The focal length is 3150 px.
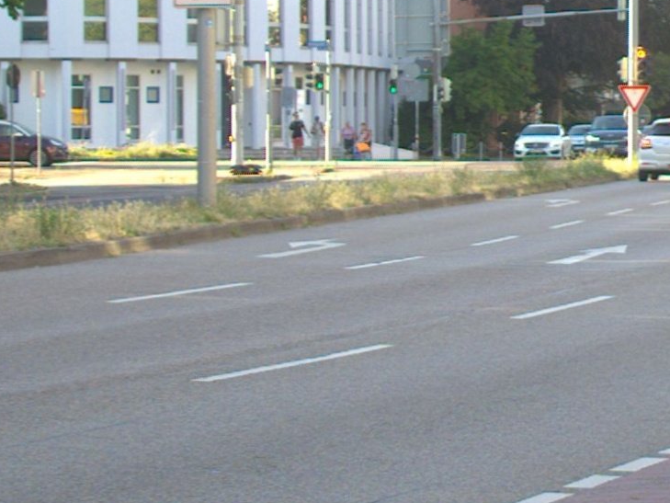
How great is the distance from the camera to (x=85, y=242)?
30.2m

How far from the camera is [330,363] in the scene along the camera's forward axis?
18.5 m

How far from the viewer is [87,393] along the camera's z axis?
638 inches

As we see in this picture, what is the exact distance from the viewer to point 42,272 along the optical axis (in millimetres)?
27947

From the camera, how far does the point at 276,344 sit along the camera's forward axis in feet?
65.5

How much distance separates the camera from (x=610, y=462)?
13.5 meters

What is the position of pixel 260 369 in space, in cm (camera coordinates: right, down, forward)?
(-42, 66, 1786)

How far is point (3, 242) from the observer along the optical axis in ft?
93.8

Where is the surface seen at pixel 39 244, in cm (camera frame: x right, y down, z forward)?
(-274, -7, 2941)

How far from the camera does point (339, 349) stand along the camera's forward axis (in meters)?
19.5

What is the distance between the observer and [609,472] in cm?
1310
